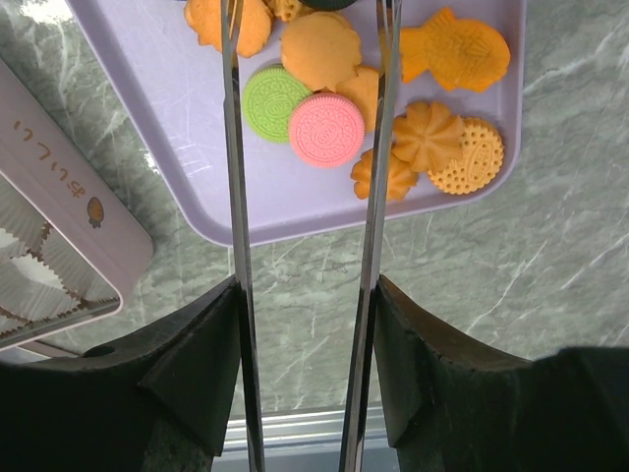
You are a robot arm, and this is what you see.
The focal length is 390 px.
In the camera's image, would moving the pink disc near x=326, y=128 straight to the left head it toward the orange cookie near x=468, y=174?
A) no B) yes
A) no
If the orange cookie were pulled directly toward the pink disc near x=326, y=128, would it move to the left or right in the image?
A) right B) left
B) left
If you convert top-origin pixel y to y-up coordinates using y' = height - y, which has the smaller y', the orange cookie or the green disc near x=273, y=92?
A) the orange cookie B) the green disc
A) the orange cookie
